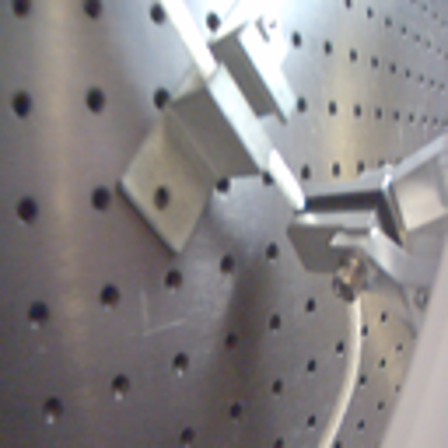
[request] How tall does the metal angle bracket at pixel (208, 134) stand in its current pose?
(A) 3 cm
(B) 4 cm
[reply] A
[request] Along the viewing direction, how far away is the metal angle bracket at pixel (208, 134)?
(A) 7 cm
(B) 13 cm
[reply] B
